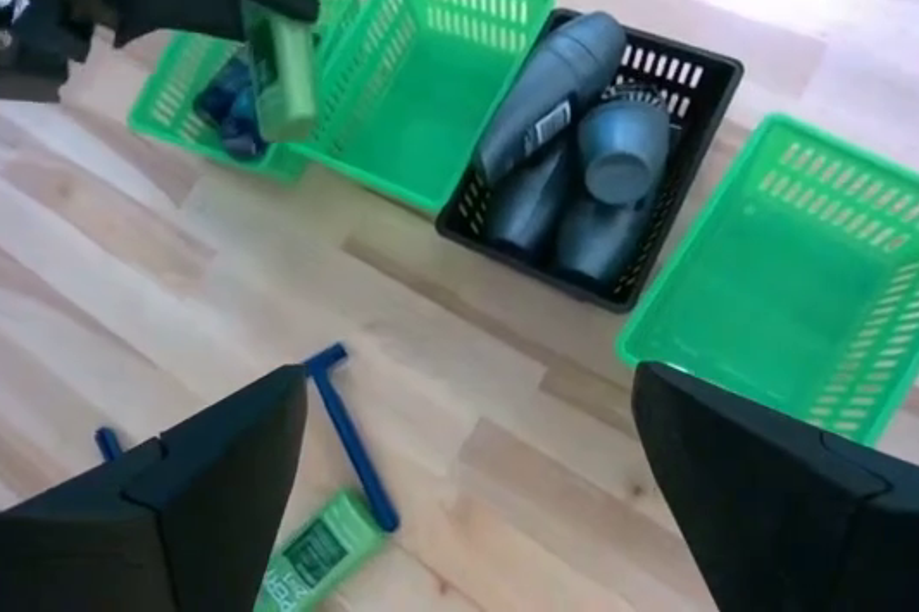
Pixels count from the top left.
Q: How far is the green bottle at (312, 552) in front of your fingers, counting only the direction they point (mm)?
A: The green bottle at (312, 552): 142 millimeters.
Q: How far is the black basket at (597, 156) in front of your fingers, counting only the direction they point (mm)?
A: The black basket at (597, 156): 174 millimeters.
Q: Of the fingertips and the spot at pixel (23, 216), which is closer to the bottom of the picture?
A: The fingertips are nearer the bottom of the picture than the spot at pixel (23, 216).
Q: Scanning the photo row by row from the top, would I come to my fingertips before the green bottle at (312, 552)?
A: Yes.
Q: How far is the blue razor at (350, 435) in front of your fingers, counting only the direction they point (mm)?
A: The blue razor at (350, 435): 189 millimeters.
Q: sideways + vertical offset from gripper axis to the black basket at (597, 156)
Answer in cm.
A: It's 6.8 centimeters right and 2.5 centimeters up.
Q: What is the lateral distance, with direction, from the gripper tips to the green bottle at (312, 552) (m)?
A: About 0.075 meters left, I think.
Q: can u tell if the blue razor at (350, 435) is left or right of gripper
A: I'd say left.
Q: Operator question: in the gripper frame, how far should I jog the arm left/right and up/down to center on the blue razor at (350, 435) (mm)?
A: Move 58 millimeters left and 139 millimeters down.
